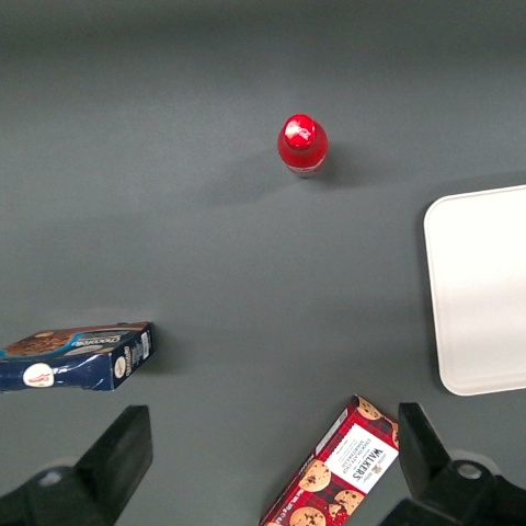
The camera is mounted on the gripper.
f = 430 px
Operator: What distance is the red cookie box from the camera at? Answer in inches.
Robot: 20.1
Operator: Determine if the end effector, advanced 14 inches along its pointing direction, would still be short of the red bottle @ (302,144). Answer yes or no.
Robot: No
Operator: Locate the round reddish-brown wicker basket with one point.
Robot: Not in view
